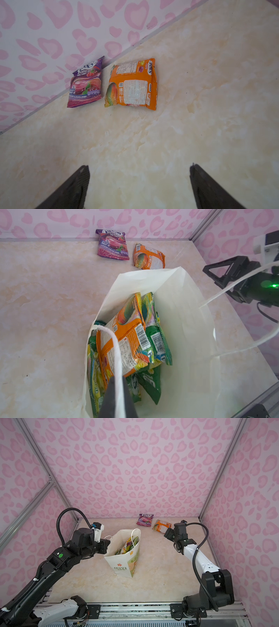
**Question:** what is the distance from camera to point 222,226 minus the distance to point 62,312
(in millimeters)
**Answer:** 353 mm

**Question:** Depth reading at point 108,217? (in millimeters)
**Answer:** 497 mm

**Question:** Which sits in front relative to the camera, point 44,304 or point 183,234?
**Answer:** point 44,304

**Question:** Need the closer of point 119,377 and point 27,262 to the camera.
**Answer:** point 119,377

